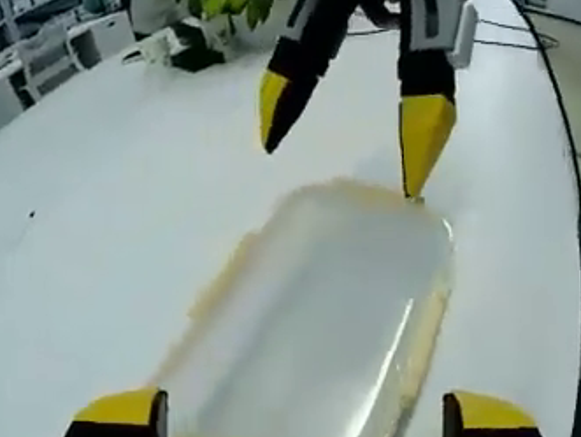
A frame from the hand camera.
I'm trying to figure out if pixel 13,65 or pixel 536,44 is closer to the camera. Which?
Pixel 536,44, I think.
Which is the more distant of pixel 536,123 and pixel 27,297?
Looks like pixel 536,123.
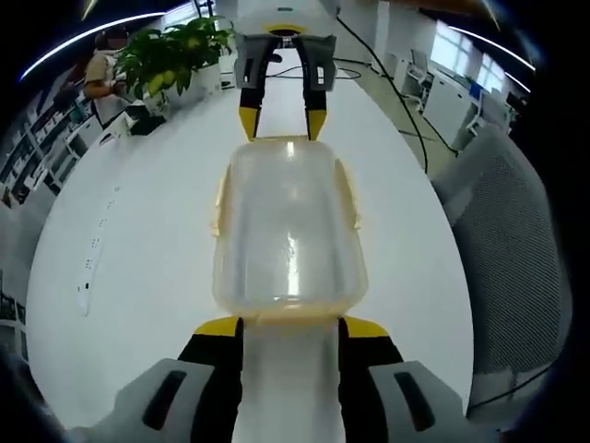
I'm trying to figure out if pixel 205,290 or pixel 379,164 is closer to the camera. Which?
Pixel 205,290, I think.
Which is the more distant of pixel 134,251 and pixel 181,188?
Looks like pixel 181,188.
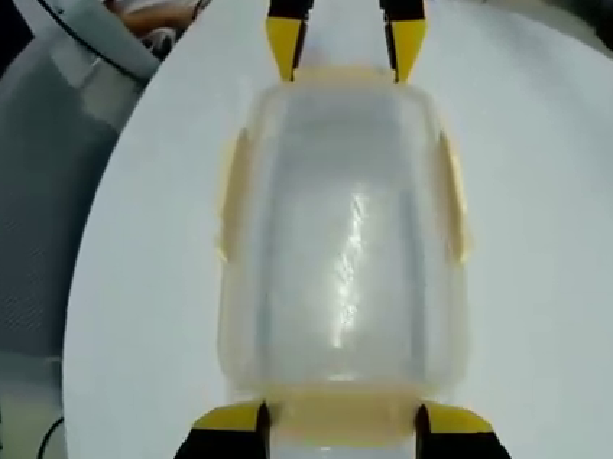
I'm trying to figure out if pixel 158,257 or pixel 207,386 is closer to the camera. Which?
Pixel 207,386, I think.
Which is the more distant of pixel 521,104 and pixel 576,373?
Looks like pixel 521,104.
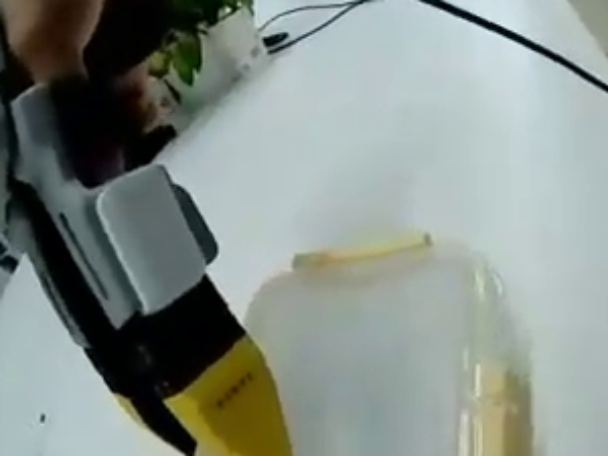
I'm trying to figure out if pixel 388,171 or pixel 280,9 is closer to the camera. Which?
Pixel 388,171, I think.
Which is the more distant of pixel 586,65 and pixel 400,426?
Looks like pixel 586,65.
